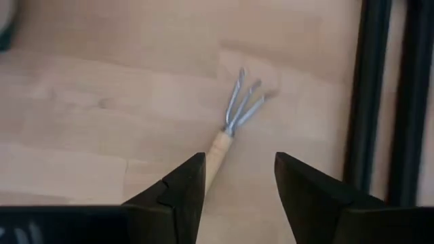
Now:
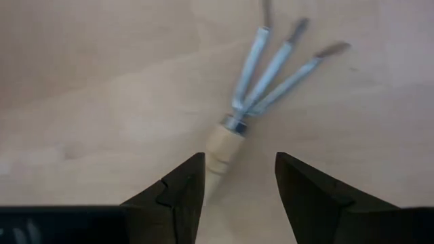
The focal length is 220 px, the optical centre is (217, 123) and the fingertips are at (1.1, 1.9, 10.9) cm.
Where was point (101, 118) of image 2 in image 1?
[135, 91]
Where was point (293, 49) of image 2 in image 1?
[253, 93]
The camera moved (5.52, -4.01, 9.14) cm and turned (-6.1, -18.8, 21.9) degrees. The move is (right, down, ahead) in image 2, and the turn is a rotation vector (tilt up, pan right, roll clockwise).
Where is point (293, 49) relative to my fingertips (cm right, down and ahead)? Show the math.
In image 1: (253, 93)
Lens distortion: small, but the point shifts too little to triangulate reliably
Estimated depth ≈ 12.5 cm
Right of the camera = (x - centre x) * depth / focal length = (293 - 217) * 12.5 / 220 = 4.3 cm
Down from the camera = (y - centre y) * depth / focal length = (49 - 123) * 12.5 / 220 = -4.2 cm
Offset = (right, down, depth) - fingertips = (4.3, -4.2, 12.5) - (1.1, 1.9, 10.9) = (3.2, -6.1, 1.6) cm
Between the fingers? no
